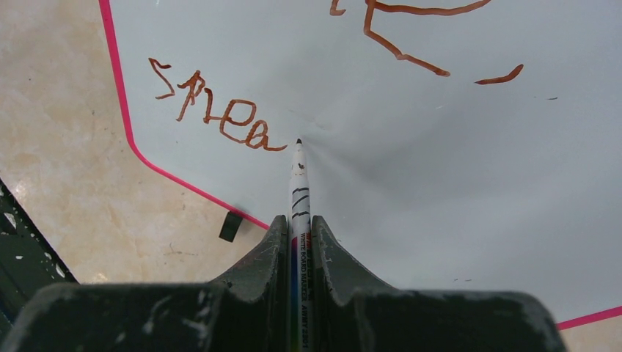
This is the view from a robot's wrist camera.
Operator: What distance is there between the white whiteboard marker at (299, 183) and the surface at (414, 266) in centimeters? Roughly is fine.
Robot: The white whiteboard marker at (299, 183) and the surface at (414, 266) sit about 13 cm from each other.
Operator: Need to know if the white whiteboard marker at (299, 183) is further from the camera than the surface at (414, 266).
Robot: no
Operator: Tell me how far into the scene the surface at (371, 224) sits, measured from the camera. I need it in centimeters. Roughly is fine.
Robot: The distance from the camera to the surface at (371, 224) is 22 cm.
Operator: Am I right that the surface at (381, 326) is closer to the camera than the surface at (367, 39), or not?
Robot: yes
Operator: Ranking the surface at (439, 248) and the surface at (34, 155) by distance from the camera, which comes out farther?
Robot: Comparing the surface at (439, 248) with the surface at (34, 155), the object at greater depth is the surface at (34, 155).
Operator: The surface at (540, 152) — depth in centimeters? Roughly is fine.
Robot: The surface at (540, 152) is at a depth of 14 cm.
